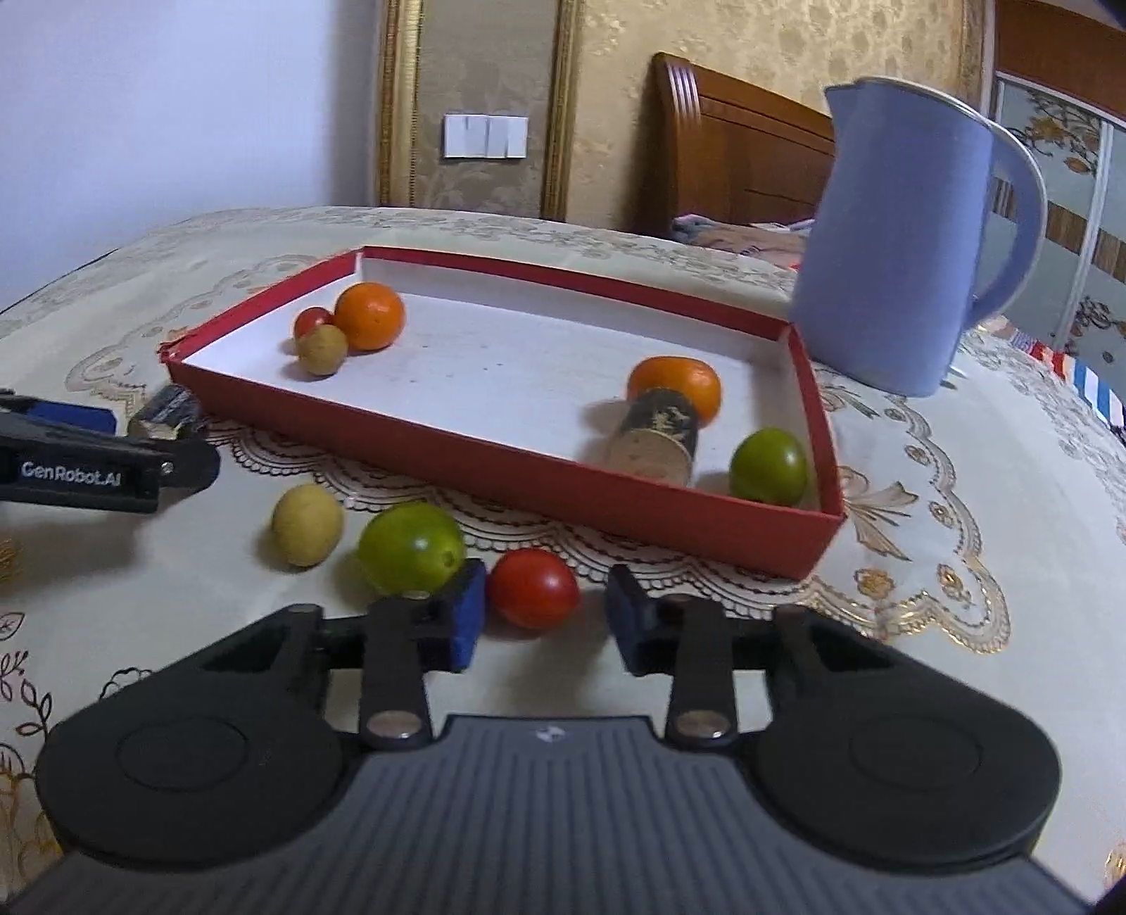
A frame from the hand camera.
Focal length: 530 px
**If you pan a magnifier upward starting at the photo's bottom edge, which of the blue kettle or the red tomato near (x=533, y=589) does it pass over first?**
the red tomato

**As a diptych made by cutting this image in two, which panel omits the blue kettle, left or right?**
left

**If this photo were flipped horizontally, which side would the blue kettle be on, right or left?**
left

**Moving straight at a fixed speed, which of the blue kettle or the green fruit near (x=412, y=547) would take the camera more seconds to touch?**
the blue kettle

